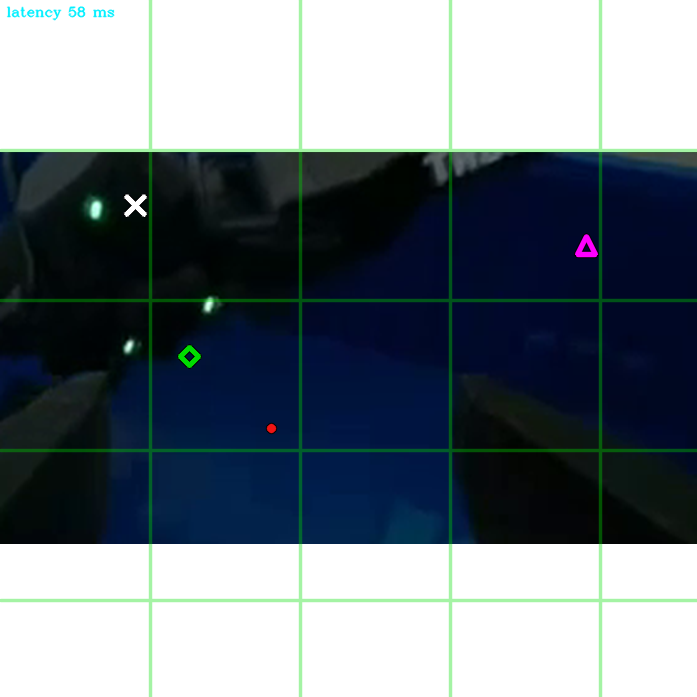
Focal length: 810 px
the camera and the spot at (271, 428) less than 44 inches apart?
Yes
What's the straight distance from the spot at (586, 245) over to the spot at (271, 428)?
Approximately 9.8 inches
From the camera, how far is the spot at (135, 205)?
Approximately 14.8 inches
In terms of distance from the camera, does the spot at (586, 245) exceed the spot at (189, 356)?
No
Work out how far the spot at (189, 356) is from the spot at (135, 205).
Approximately 10.8 inches
